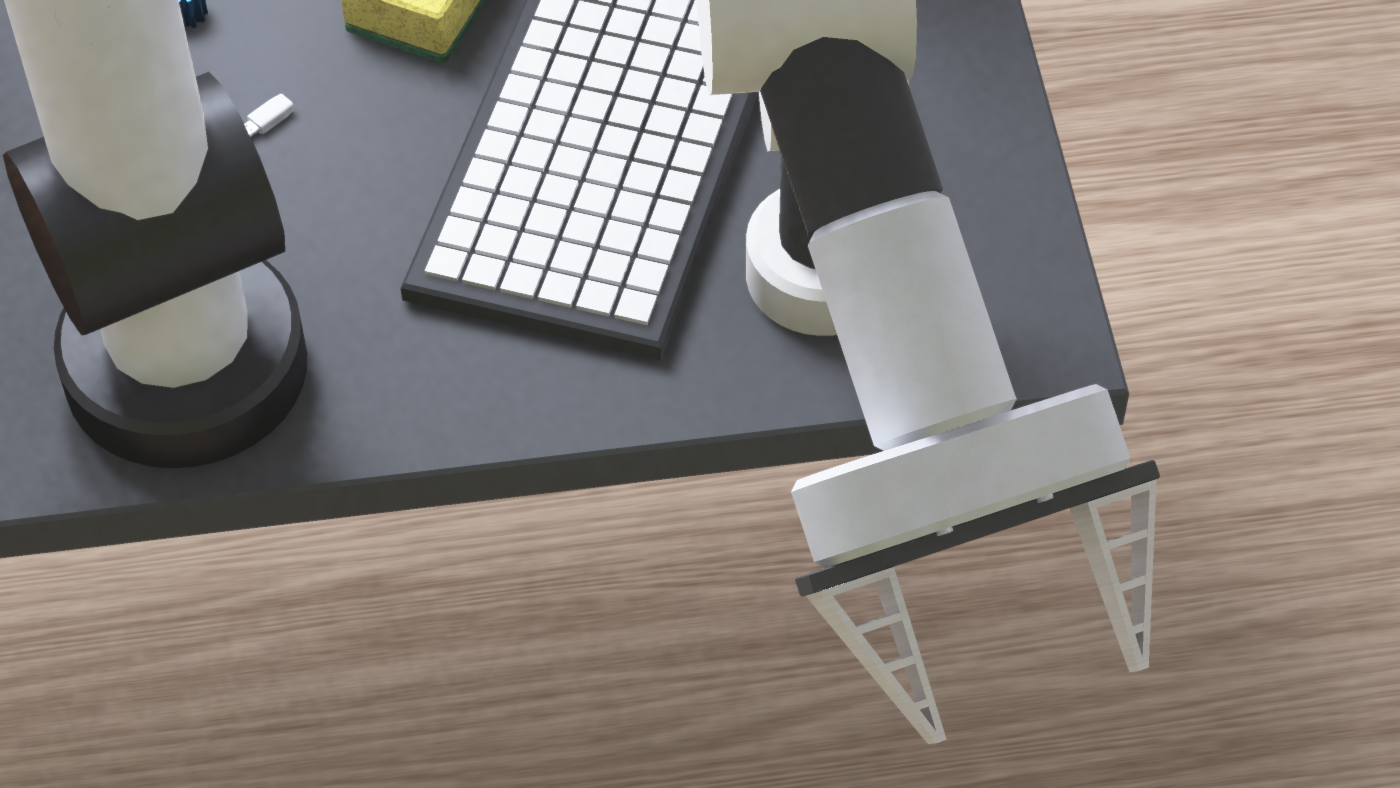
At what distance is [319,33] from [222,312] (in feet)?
0.80

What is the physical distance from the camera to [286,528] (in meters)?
2.19

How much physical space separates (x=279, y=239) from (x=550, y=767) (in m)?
0.87

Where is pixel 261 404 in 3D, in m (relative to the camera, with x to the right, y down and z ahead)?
(-0.201, 0.005, 1.340)

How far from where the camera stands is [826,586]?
0.86m

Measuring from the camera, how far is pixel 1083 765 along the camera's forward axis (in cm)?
207.3

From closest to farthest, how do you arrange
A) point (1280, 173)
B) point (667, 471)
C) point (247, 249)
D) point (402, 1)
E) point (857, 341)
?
point (857, 341)
point (247, 249)
point (667, 471)
point (402, 1)
point (1280, 173)

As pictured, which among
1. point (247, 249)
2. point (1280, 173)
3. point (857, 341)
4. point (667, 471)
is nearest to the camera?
point (857, 341)

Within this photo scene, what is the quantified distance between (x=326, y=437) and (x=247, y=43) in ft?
0.83

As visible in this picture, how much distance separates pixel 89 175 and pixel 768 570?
1.02 m

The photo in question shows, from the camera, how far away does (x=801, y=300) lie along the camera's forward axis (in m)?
1.37

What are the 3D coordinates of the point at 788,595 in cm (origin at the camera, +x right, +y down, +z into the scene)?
(6.5, 14.8, 215.5)

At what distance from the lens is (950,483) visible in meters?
0.86

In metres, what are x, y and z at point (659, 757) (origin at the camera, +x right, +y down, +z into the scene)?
(-0.029, 0.258, 2.078)

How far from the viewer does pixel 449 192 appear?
1.43 m

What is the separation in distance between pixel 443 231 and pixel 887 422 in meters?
0.58

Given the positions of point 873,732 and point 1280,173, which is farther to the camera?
point 1280,173

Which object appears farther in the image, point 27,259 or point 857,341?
point 27,259

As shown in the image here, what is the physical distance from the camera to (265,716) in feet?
6.88

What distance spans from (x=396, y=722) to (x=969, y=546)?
0.44 metres

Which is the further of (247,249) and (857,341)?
(247,249)

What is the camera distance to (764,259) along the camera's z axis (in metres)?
1.38

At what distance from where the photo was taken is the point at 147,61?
1174 mm
